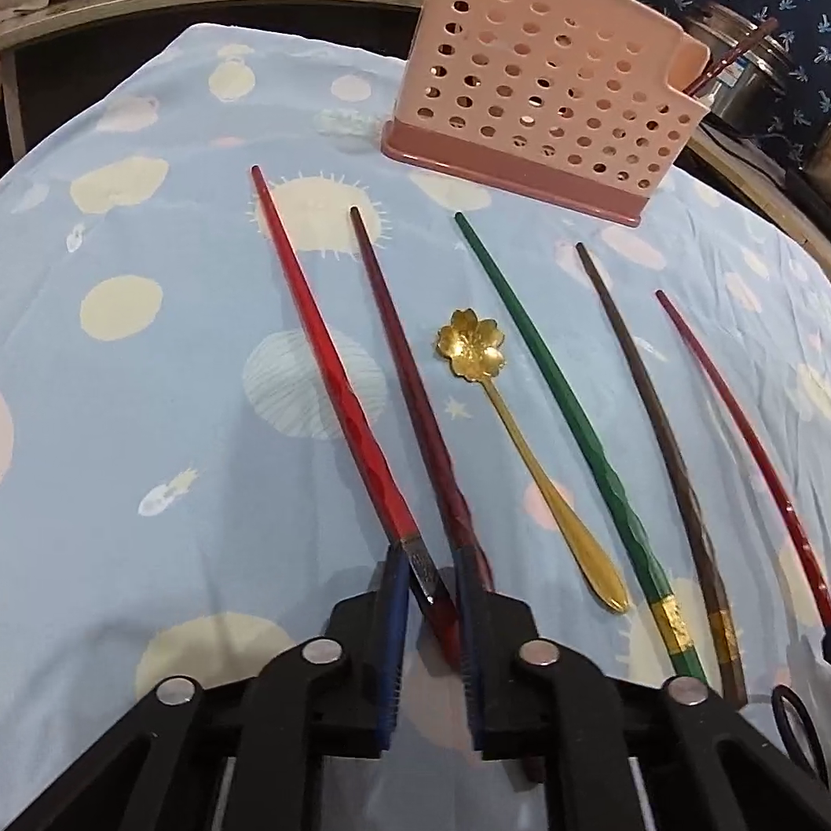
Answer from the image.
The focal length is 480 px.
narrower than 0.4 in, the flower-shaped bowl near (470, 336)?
no
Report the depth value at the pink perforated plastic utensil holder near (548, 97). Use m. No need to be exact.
0.22 m
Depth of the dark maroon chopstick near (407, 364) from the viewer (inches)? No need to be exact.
7 in
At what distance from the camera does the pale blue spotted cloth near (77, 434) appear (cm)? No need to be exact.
12 cm
